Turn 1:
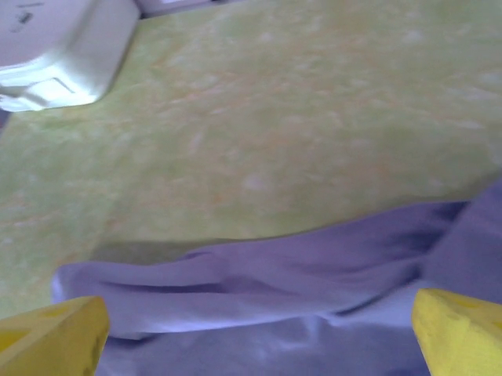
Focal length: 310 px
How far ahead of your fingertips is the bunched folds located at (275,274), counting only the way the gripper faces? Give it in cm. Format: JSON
{"value_cm": 14.6}
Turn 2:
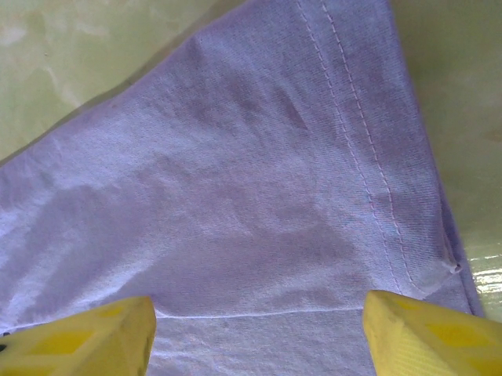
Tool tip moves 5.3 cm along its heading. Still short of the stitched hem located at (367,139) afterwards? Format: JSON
{"value": false}
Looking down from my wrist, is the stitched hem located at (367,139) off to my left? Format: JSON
{"value": false}
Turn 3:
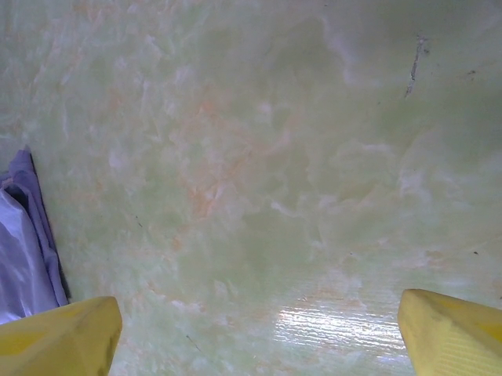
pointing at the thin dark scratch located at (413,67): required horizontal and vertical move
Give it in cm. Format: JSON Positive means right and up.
{"right_cm": 7.5, "up_cm": 6.4}
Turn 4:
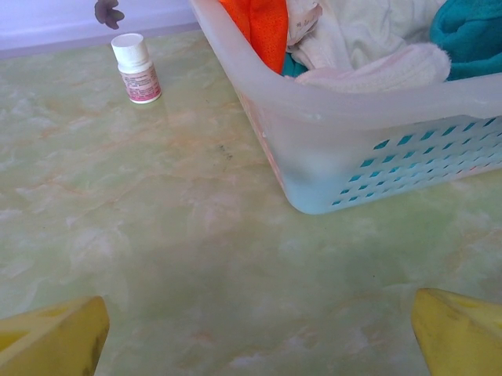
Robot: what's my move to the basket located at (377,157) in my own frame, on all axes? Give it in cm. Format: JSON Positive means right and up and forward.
{"right_cm": 5.1, "up_cm": 3.0, "forward_cm": 5.4}
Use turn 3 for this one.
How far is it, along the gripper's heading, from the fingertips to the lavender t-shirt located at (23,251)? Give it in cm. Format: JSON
{"value_cm": 26.7}
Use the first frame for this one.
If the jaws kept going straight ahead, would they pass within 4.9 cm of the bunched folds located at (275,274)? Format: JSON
{"value": false}
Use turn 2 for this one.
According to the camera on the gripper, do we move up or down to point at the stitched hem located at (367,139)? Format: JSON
{"value": "up"}
